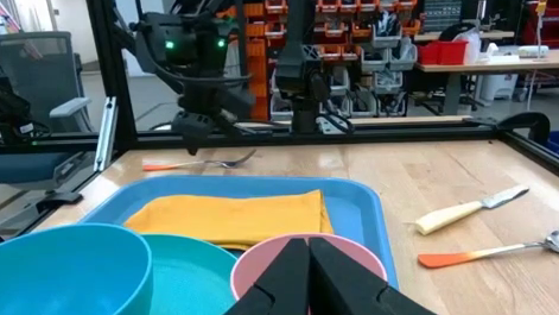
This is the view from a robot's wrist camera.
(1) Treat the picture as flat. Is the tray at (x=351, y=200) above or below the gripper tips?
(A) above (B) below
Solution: (A)
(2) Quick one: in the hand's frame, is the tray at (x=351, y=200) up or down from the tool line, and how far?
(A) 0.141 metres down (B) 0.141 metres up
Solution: (A)
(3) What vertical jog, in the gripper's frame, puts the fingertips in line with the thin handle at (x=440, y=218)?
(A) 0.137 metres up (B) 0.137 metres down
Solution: (B)
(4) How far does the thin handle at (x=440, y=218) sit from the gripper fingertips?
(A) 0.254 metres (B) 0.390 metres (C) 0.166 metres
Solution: (B)
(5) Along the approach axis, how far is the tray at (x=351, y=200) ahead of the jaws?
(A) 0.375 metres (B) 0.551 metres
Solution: (A)
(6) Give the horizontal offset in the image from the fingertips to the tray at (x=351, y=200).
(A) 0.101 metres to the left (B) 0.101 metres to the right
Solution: (B)
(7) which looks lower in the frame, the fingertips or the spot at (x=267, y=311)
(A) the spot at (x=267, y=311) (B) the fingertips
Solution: (A)
